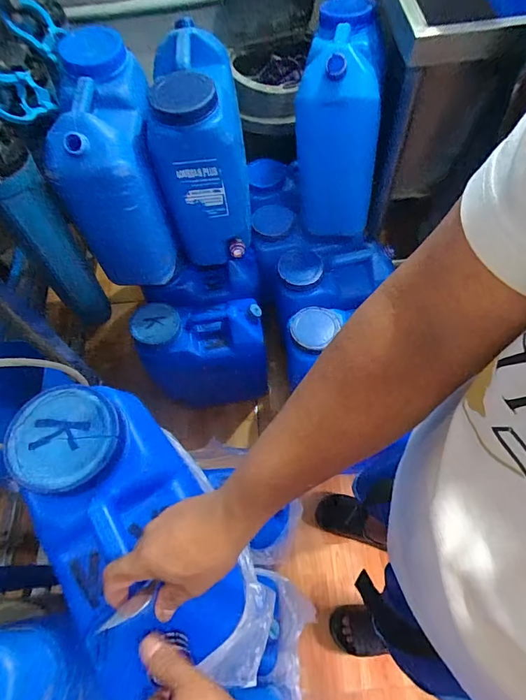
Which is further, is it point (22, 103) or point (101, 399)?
point (22, 103)

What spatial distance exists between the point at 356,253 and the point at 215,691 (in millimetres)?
981

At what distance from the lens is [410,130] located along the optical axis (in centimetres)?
90.3

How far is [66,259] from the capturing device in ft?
3.16

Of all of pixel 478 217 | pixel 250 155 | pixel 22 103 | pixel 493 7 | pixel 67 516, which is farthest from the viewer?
pixel 250 155

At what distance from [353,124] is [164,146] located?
40.6cm

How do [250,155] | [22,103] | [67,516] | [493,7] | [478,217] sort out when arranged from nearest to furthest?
[478,217] < [67,516] < [22,103] < [493,7] < [250,155]

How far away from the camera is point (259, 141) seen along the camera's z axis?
1252mm

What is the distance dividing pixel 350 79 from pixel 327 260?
0.41 metres

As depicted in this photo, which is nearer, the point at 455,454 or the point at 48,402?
the point at 455,454

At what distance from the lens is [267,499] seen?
0.32 m

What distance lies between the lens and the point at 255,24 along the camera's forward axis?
4.364 ft

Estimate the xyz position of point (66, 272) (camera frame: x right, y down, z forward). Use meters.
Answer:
(-0.478, -0.188, 0.992)

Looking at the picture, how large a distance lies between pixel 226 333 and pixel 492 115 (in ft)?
2.52

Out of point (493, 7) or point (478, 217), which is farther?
point (493, 7)

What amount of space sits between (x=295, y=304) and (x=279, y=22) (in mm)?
949

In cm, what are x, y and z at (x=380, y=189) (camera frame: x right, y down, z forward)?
(30.2, -41.3, 105.2)

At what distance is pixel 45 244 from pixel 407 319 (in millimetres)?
885

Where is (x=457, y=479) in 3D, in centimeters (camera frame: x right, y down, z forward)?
(12.6, 8.4, 26.3)

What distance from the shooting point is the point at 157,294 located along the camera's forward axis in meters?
1.12

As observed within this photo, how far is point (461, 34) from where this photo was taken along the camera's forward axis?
72.3cm

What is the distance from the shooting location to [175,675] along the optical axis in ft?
1.07

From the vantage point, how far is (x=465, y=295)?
0.24 meters
